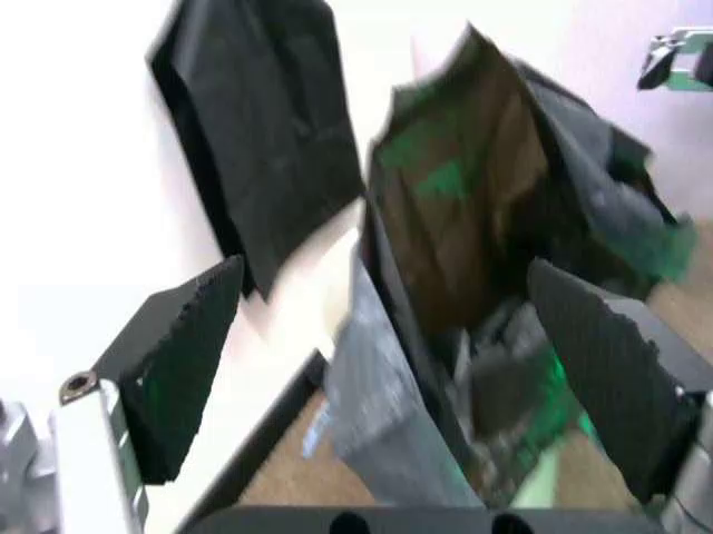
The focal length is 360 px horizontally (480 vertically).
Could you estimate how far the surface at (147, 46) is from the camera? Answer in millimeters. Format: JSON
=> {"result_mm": 419}
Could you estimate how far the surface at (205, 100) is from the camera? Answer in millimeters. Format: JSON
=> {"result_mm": 428}
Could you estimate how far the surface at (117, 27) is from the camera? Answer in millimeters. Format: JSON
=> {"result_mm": 394}
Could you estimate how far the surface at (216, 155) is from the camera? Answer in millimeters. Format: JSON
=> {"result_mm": 444}
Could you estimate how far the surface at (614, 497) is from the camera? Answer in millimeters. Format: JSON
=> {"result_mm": 426}
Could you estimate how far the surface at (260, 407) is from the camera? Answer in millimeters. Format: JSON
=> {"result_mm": 585}
